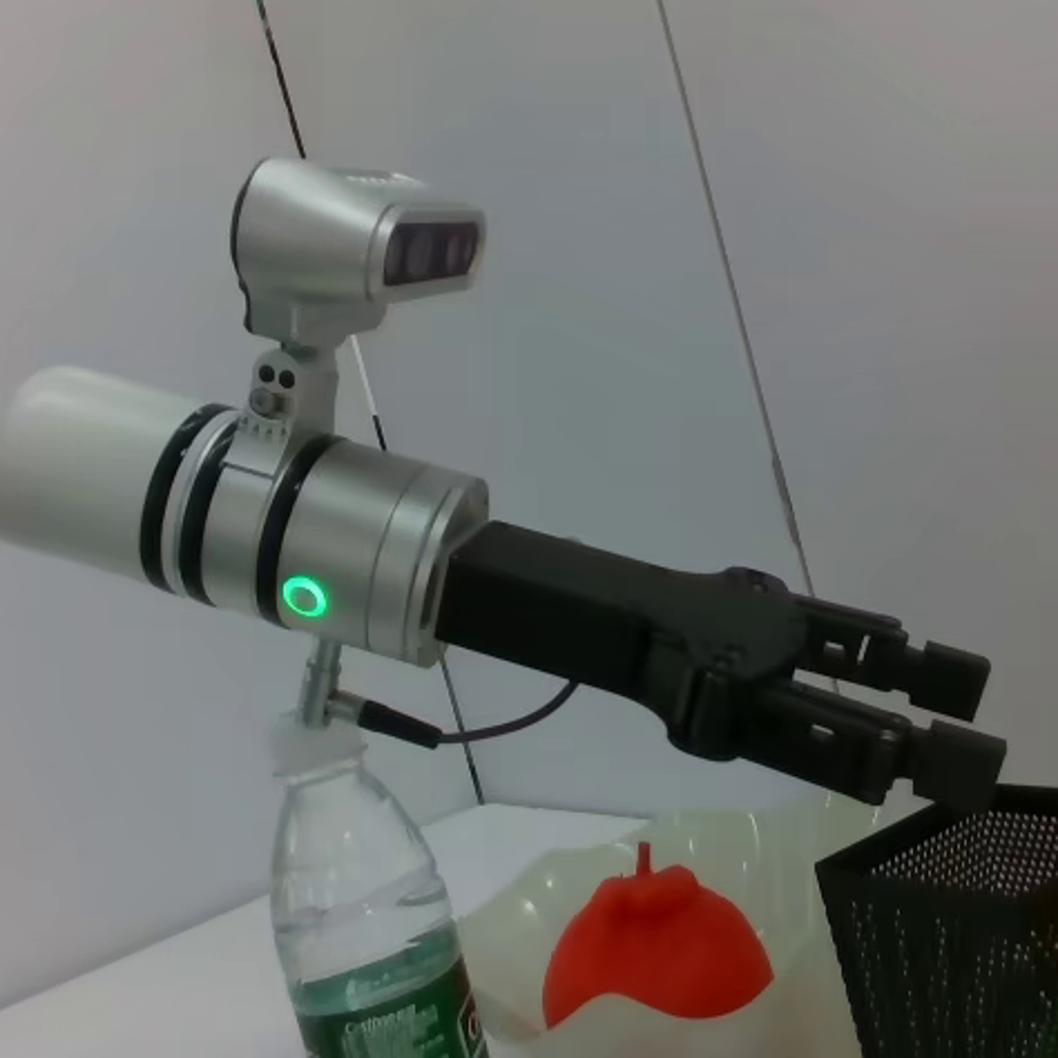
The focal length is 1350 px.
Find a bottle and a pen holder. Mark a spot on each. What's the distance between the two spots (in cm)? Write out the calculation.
Bottle: at (362, 914), depth ≈ 44.4 cm
Pen holder: at (992, 934), depth ≈ 33.0 cm
Difference in the image plane ≈ 17.1 cm
Depth difference = 44.4 - 33.0 = 11.4 cm
Distance = √(difference in the image plane² + depth difference²) = √(17.1² + 11.4²) = 20.6 cm
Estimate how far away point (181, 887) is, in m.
0.913
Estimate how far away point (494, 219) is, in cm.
85.4
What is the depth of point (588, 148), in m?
0.769
